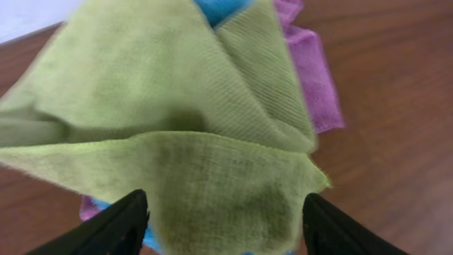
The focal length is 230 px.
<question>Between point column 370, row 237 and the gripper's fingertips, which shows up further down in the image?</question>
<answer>point column 370, row 237</answer>
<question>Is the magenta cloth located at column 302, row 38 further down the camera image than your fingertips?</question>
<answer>no</answer>
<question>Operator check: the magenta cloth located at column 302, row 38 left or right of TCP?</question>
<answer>right</answer>
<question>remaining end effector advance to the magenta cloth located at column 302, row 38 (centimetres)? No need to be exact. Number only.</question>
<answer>13</answer>
